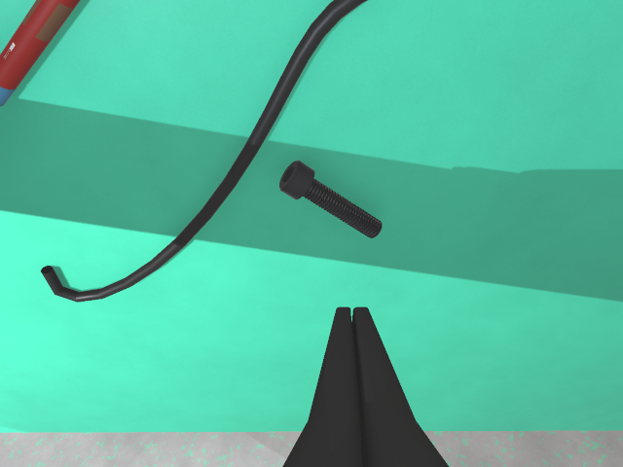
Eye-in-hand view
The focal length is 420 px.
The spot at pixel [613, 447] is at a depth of 50.7 centimetres.
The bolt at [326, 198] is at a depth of 18.7 centimetres.
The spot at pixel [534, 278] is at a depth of 24.1 centimetres.
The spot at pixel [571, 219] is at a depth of 21.0 centimetres.
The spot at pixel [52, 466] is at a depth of 50.6 centimetres.
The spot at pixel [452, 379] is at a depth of 32.3 centimetres.
